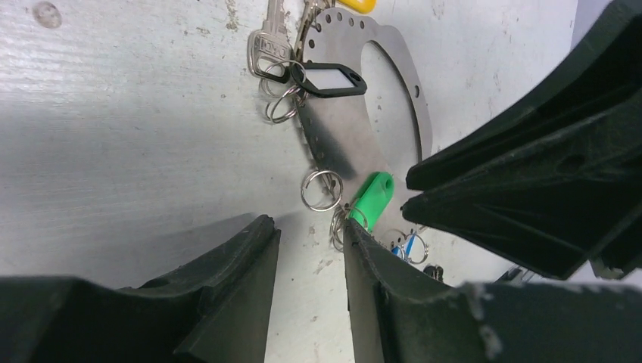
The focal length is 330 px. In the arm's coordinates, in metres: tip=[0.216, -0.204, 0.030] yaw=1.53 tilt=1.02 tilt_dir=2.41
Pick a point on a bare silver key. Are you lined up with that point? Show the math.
Bare silver key: at (268, 44)
Where the gripper would land if lowered vertically: (276, 213)
Error right in the image ≈ -0.005 m
Error up in the image ≈ 0.079 m
Image right, in the arm's axes = (cos(yaw), sin(yaw)) = (cos(1.53), sin(1.53)) = (0.041, 0.999)
Image up, in the arm's axes = (-sin(yaw), cos(yaw)) = (-0.999, 0.041)
Move = error right × image right + error up × image up = -0.005 × (0.041, 0.999) + 0.079 × (-0.999, 0.041) = (-0.079, -0.002) m
Goal = tip + move = (0.216, -0.204) + (-0.079, -0.002) = (0.137, -0.206) m
Length of the move = √((-0.079)² + (-0.002)²) = 0.079 m
Lined up (within 0.02 m)? 0.079 ≥ 0.02, so no
